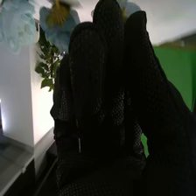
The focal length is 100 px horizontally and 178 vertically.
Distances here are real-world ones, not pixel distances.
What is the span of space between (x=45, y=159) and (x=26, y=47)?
1978 millimetres

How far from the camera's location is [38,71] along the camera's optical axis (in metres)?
2.45

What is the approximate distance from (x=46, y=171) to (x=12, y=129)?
1205mm

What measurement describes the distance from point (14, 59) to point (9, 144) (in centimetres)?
146.9

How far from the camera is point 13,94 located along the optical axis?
98.68 inches

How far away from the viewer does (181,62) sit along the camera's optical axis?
1064 millimetres

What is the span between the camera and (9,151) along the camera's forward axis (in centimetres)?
269.5

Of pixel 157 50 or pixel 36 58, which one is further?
pixel 36 58

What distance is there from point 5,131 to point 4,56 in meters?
1.21

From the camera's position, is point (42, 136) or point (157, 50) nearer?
point (157, 50)

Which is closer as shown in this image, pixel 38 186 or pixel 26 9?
pixel 26 9

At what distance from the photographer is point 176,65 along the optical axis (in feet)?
3.54

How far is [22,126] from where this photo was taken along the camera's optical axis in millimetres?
2629

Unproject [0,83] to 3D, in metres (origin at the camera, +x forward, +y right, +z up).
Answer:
(2.527, -2.534, 0.199)

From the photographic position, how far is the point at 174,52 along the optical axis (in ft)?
3.51

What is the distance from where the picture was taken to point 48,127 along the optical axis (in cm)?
308.6

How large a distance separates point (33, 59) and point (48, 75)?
0.38m

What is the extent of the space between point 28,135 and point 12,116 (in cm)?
49.9

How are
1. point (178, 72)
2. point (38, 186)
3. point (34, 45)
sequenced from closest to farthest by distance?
point (178, 72)
point (34, 45)
point (38, 186)

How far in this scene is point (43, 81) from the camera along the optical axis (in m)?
2.54

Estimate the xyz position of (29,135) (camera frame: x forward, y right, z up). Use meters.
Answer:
(2.641, -1.877, -0.575)

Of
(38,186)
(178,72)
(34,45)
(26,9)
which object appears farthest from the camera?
(38,186)

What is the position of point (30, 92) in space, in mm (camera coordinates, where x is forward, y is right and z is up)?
(2423, -1699, 69)
